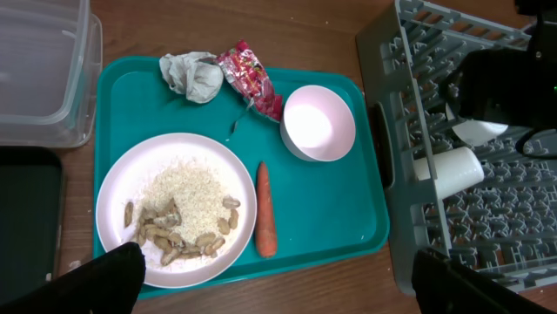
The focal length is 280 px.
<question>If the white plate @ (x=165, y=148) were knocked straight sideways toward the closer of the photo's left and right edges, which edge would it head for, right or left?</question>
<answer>left</answer>
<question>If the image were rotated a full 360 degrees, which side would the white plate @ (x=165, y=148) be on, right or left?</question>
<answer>left</answer>
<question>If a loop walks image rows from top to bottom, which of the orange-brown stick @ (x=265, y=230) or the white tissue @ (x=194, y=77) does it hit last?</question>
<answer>the orange-brown stick</answer>
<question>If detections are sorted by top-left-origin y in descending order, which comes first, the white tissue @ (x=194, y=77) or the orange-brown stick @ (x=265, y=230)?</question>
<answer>the orange-brown stick</answer>
